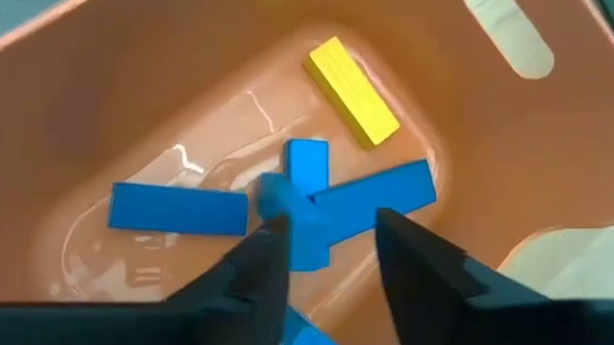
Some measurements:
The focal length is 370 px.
L/R of the yellow bar near <352, 93> w.r.t. gripper = Right
the yellow bar near <352, 93> forward offset from fingertips along the gripper's pointing direction = 0.14 m
Up/down to aim the gripper at the yellow bar near <352, 93> (camera frame) = Up
